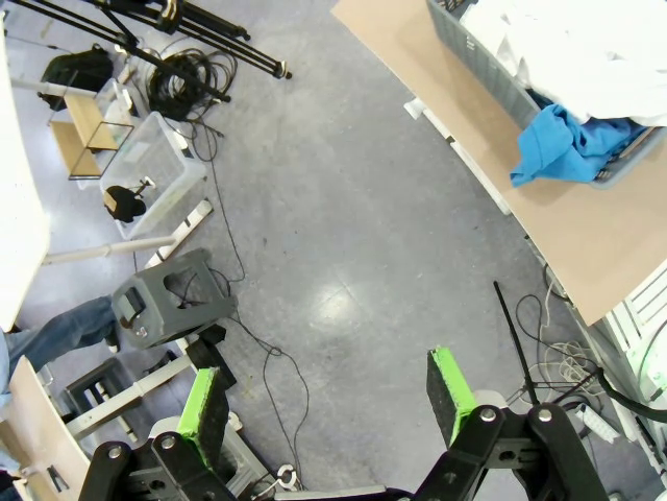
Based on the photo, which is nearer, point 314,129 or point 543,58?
point 543,58

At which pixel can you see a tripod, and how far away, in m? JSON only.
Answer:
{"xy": [156, 26], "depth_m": 0.821}

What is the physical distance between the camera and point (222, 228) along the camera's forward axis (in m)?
1.613

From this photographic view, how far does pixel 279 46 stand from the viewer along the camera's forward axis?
1420 millimetres

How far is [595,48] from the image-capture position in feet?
0.899

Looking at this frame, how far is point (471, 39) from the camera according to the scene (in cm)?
32.9

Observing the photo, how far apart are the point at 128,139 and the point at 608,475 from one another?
8.969 ft

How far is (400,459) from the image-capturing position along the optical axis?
4.925ft

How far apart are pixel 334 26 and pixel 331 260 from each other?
0.952 meters

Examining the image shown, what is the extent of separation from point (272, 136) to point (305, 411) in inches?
47.68

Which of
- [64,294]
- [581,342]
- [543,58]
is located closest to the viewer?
[543,58]

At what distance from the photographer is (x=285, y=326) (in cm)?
157.9

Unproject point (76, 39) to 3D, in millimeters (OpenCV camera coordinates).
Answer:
(-1731, -1433, 1808)

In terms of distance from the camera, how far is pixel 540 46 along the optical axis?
1.014 feet

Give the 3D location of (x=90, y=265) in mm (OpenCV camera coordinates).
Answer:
(-1522, 82, 2014)

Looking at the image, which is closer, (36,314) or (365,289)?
(365,289)

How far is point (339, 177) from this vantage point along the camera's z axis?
4.654 feet

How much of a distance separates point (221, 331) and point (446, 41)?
154.9 cm
